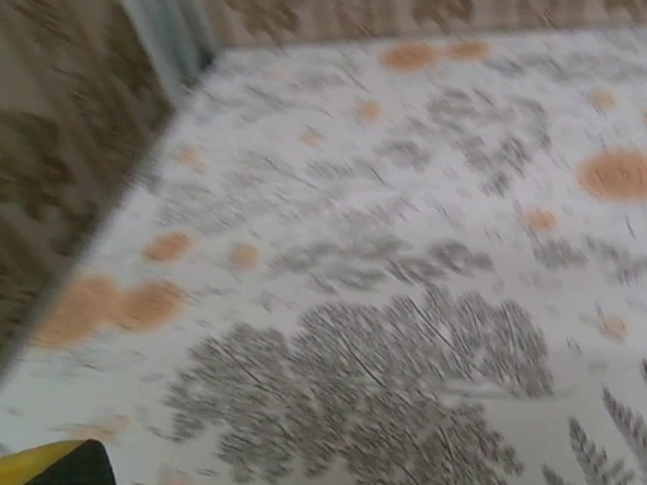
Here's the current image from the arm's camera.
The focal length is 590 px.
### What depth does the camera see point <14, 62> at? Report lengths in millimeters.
366 millimeters.

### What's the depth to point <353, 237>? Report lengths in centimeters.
29.2 centimeters.

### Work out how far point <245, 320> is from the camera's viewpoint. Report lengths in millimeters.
270 millimeters.

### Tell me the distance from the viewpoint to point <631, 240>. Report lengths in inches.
9.9 inches.

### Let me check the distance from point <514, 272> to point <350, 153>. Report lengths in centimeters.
12.9 centimeters.

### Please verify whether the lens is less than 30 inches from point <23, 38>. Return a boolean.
True

